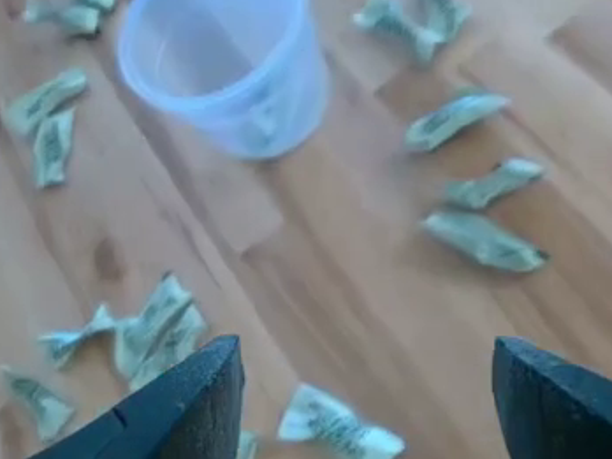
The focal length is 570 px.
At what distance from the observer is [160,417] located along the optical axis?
72 mm

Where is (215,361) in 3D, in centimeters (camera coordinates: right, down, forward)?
(-1.5, 2.2, 9.3)

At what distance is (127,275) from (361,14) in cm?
22.1

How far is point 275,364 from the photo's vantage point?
1.008 ft

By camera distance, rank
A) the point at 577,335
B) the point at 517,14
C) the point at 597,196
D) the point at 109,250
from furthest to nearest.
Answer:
the point at 109,250, the point at 517,14, the point at 597,196, the point at 577,335

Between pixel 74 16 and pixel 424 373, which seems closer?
pixel 424 373

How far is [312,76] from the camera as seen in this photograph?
31.9 centimetres

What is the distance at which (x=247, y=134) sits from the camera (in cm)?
31.5

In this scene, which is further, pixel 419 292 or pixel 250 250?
pixel 250 250

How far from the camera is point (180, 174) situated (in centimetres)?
37.7

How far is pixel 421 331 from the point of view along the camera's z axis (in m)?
0.29

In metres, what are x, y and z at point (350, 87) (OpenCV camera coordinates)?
(0.028, -0.087, 0.356)

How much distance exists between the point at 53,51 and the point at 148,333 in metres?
0.26

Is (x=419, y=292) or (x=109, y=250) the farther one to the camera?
(x=109, y=250)

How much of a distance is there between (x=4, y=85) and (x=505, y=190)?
1.312 ft

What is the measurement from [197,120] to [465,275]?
0.16 m

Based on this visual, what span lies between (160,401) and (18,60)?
1.573ft

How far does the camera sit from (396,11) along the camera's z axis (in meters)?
0.36

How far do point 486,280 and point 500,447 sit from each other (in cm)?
8.1

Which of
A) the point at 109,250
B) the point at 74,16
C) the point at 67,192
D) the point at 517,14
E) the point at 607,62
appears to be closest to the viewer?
the point at 607,62

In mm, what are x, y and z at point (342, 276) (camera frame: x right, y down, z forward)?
(20, 26, 313)

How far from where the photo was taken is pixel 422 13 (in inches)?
14.12

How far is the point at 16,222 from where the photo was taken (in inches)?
16.19
